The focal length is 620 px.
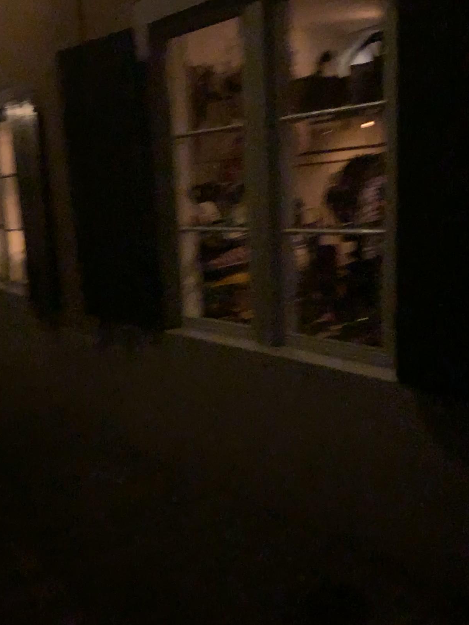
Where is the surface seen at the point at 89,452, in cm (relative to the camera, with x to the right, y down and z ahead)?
(-87, 84, 374)

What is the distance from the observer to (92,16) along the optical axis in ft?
10.9

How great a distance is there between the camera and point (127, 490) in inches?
127

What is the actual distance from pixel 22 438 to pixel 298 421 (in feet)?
7.10

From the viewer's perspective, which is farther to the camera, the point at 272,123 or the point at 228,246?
the point at 228,246

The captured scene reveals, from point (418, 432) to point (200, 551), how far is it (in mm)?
1067

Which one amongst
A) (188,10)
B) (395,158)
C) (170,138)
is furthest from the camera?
(170,138)

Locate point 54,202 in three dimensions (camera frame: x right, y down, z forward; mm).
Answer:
(-1249, -761, 4280)

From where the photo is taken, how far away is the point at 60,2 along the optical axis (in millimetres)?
3636

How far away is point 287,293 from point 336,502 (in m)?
0.92

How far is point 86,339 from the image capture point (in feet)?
13.4

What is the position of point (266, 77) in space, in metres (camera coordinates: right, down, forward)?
(0.14, -1.00, 2.62)

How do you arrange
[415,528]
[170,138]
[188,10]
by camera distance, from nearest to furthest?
[415,528] < [188,10] < [170,138]

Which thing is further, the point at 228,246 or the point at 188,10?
the point at 228,246

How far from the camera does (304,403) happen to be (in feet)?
8.84

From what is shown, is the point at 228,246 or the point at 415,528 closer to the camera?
the point at 415,528

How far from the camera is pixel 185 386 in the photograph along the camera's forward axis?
3.27 metres

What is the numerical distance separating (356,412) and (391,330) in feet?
1.36

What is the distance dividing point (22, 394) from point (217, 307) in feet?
7.24

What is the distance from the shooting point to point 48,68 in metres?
3.93

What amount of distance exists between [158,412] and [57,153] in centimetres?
186

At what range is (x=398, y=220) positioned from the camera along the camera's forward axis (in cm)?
217

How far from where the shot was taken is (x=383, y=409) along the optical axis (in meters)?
2.40
